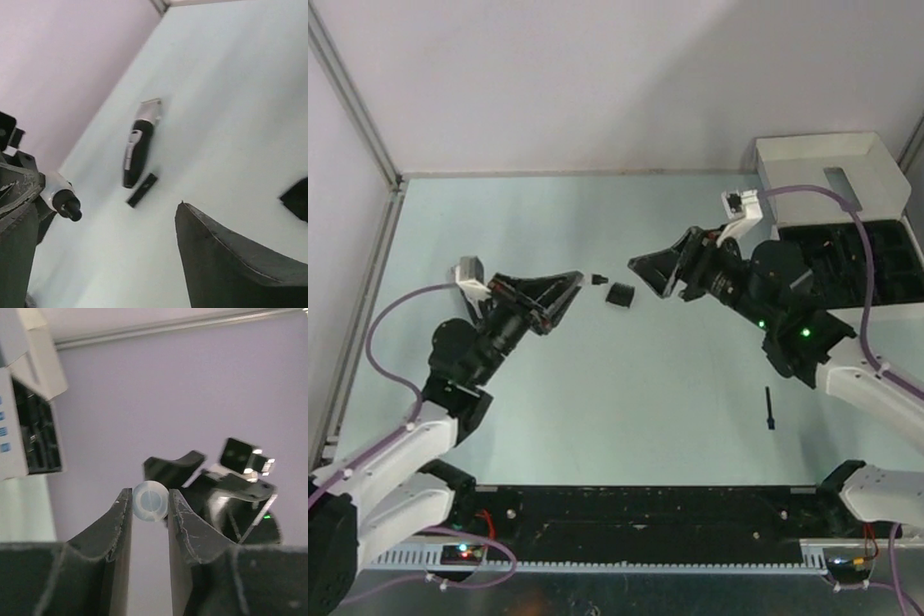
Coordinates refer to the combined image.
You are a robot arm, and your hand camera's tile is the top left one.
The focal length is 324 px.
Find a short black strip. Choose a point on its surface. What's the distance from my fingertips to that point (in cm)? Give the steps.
Where the fingertips would meet: pixel (106, 210), depth ≈ 14.9 cm
Short black strip: pixel (141, 191), depth ≈ 53.8 cm
Forward = object depth - fingertip depth = 53.8 - 14.9 = 38.9 cm
Right of the fingertips ≈ 5.6 cm
Down from the fingertips ≈ 1.2 cm
Straight-line distance = sqrt(forward^2 + right^2 + down^2) = sqrt(38.9^2 + 5.6^2 + 1.2^2) = 39.3 cm
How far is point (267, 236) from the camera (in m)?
0.387
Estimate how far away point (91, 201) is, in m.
0.627
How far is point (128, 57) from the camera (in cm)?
84.0
